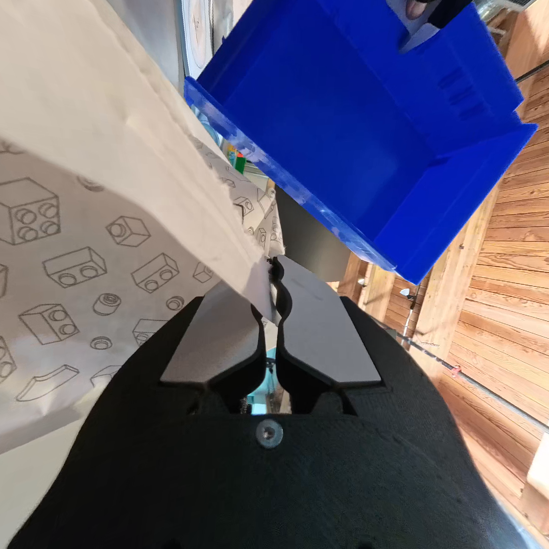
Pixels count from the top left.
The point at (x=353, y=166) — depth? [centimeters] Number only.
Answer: 30.3
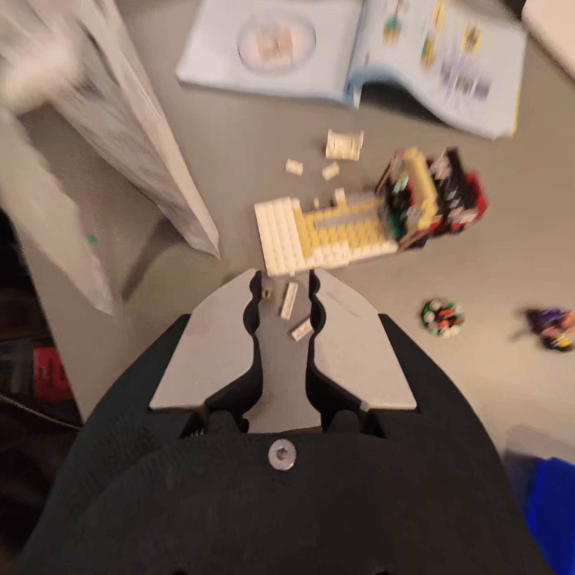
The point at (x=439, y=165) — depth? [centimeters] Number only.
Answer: 17.5
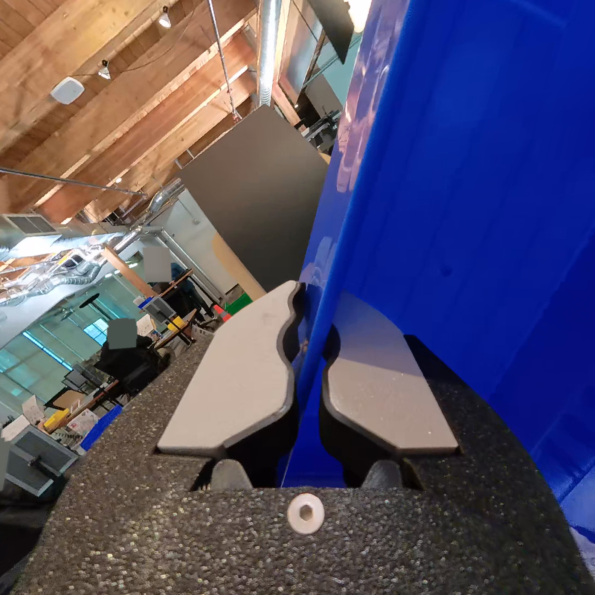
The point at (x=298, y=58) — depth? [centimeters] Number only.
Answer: 493.3
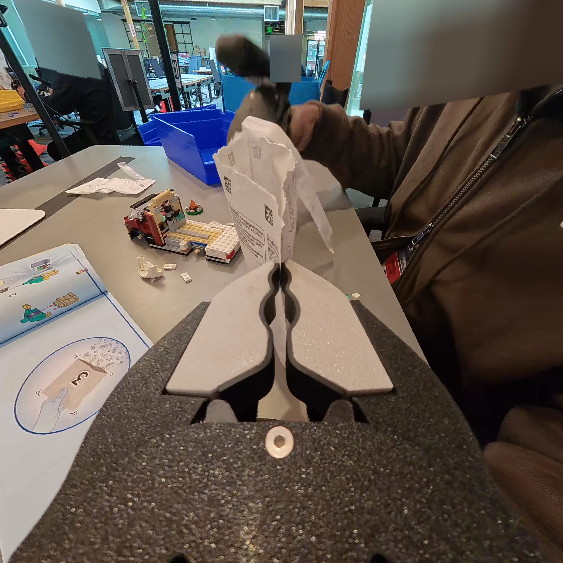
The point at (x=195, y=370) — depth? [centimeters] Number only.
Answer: 6.9
